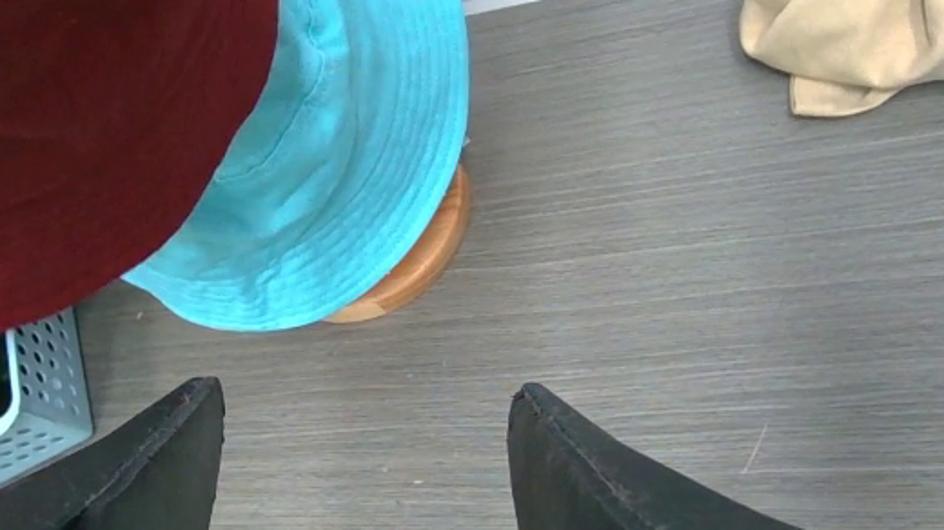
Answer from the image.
How far in front of the end effector tip, along its axis, is the teal hat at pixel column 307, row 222 (millimetres)? No need to be exact. Number only.
187
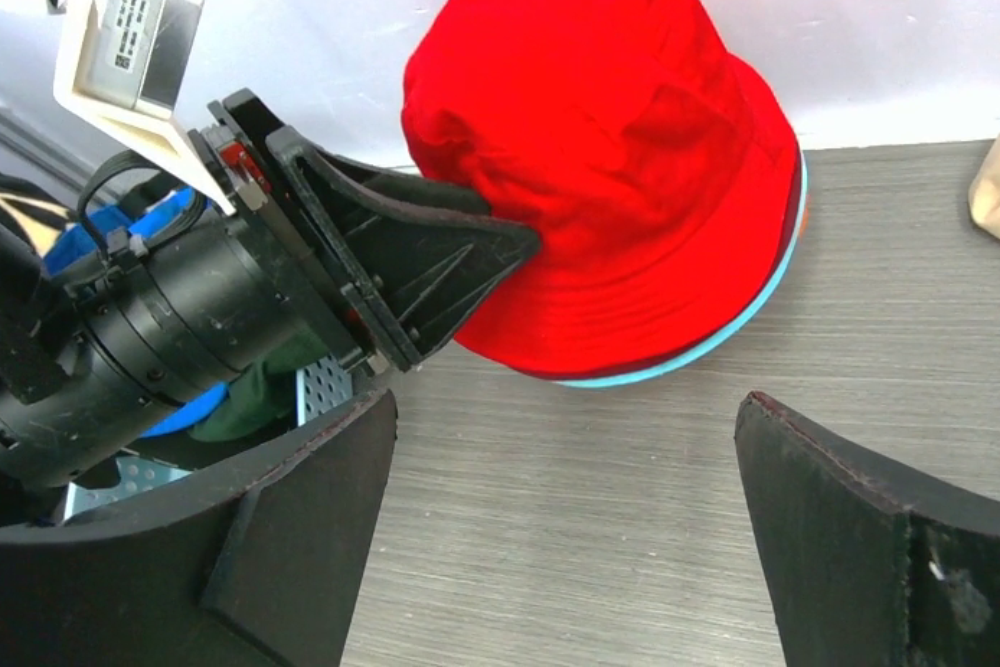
How far in front of the end effector tip, along its axis, is the red hat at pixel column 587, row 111 (millimetres)? No need to be exact. Number only.
164
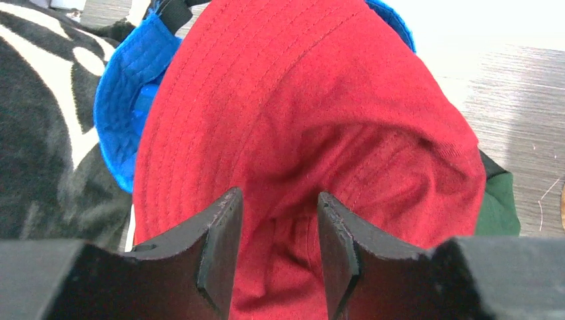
How far in front of the end effector tip, along its axis, is the red hat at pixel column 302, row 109 (millimetres)? No need to be exact. Number only.
22
